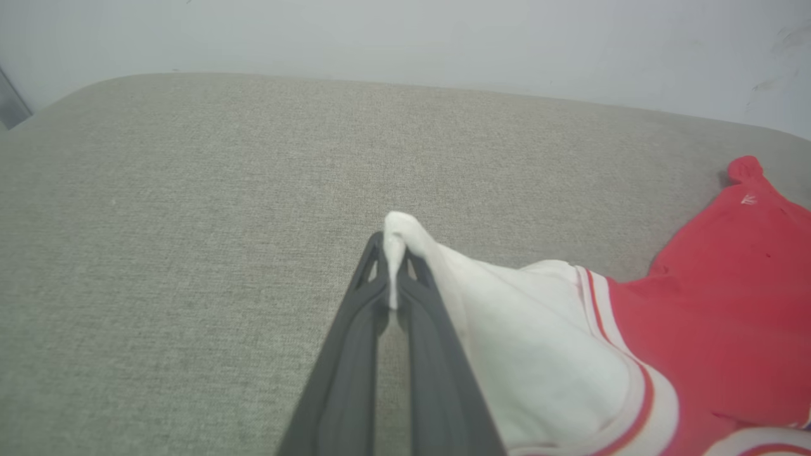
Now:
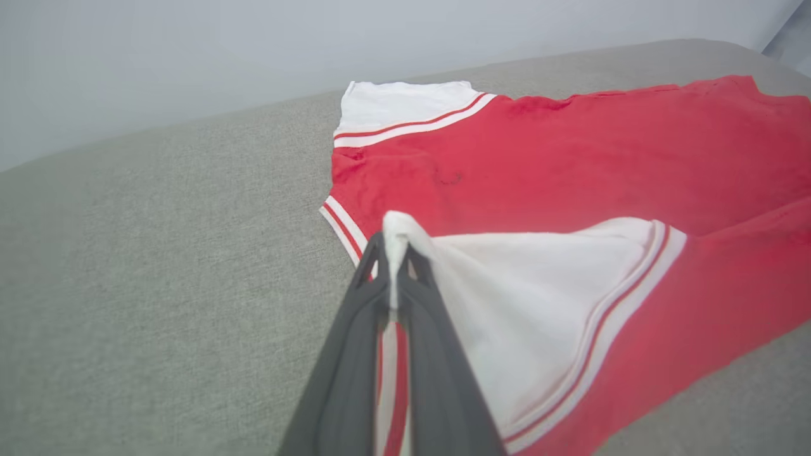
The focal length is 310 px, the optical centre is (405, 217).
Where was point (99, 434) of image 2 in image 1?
[165, 235]
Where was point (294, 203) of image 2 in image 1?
[362, 138]
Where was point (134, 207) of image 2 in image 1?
[238, 111]
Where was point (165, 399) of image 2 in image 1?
[223, 228]
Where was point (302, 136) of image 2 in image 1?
[381, 100]
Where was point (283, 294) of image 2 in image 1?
[335, 190]
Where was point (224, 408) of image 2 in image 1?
[266, 246]
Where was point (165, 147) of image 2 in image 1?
[272, 83]
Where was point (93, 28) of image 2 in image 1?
out of view
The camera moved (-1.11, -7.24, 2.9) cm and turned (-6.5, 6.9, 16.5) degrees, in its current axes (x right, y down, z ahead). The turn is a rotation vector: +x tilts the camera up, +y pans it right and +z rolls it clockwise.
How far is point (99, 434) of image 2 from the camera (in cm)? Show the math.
In image 1: (165, 235)
Lens distortion: too large to triangulate
Depth by eye ≈ 14.2 cm
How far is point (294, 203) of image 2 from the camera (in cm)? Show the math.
In image 1: (362, 138)
Lens distortion: small
Corrected for the turn = (362, 138) rotated by (6.5, -6.9, -16.5) degrees = (294, 119)
Parallax in y = 119 − 203 = -84 px
Pixels from centre = 119 − 217 = -98 px
Depth = (focal length × move down − pixels from centre × move ahead) / parallax = (310 × (-7.24) − (-98) × 2.9) / (-84) = (-2244.4 − (-284.2)) / (-84) = -1960.2 / (-84) = 23.3 cm
